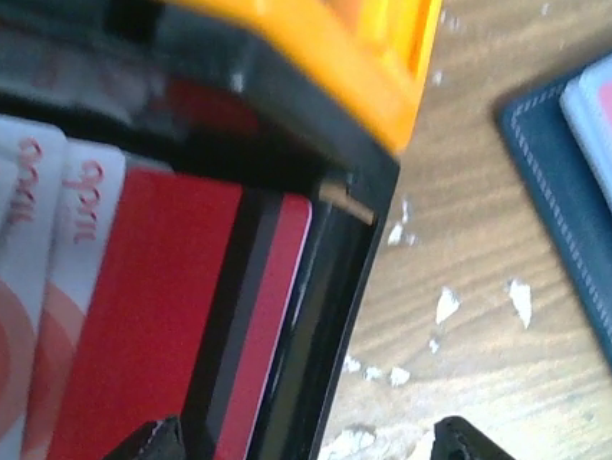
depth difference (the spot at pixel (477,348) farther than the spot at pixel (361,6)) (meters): 0.050
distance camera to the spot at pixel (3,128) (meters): 0.127
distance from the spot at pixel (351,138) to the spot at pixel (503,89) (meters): 0.085
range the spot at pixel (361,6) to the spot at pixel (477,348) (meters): 0.104
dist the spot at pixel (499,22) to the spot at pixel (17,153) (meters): 0.139
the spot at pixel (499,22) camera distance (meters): 0.172
